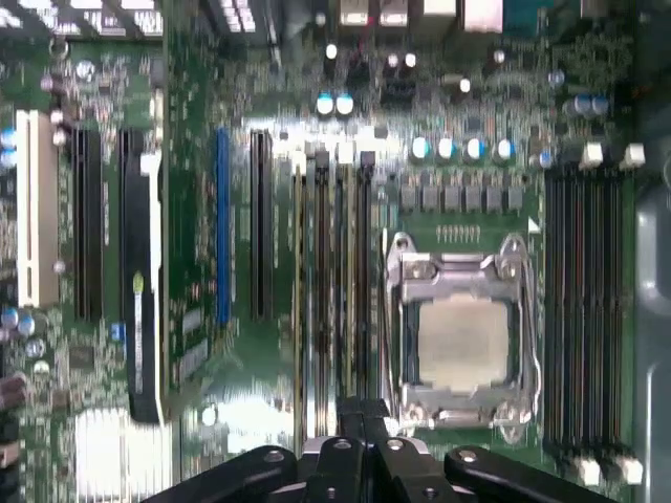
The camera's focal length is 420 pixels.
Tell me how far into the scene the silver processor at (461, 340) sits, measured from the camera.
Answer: The silver processor at (461, 340) sits about 19.7 centimetres away.
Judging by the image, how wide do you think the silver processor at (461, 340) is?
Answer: 4.3 centimetres
